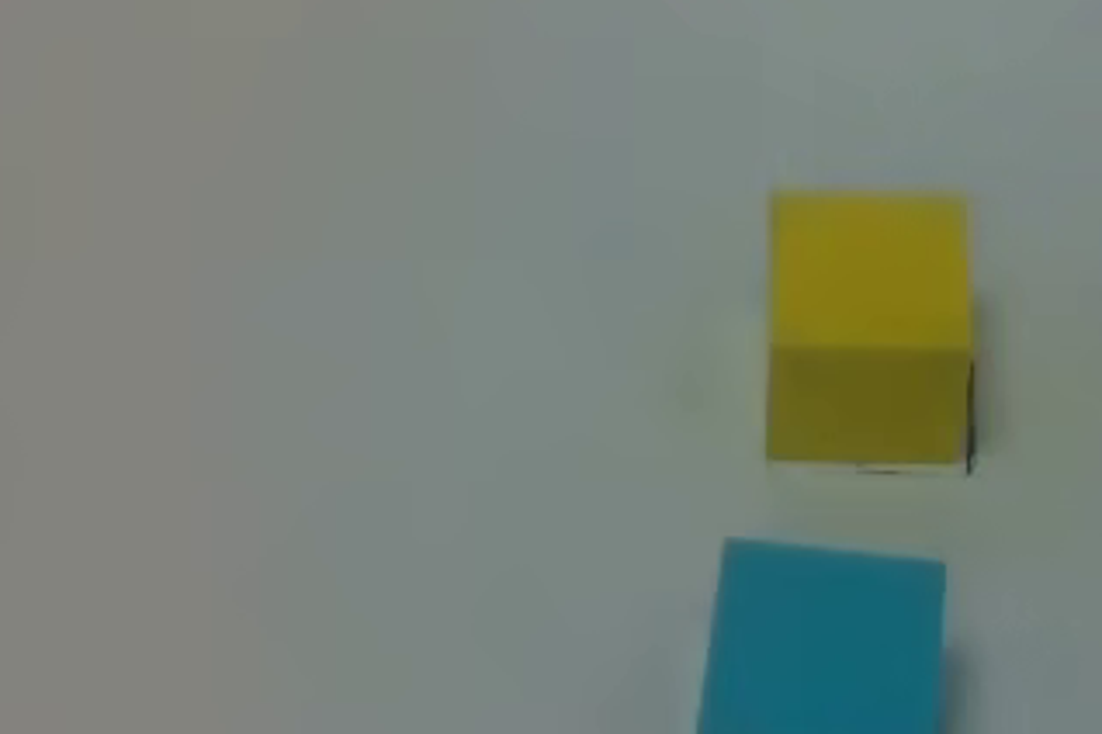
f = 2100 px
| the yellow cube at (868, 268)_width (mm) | 40 |
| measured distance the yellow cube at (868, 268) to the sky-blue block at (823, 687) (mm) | 95 |
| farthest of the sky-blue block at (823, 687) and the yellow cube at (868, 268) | yellow cube |
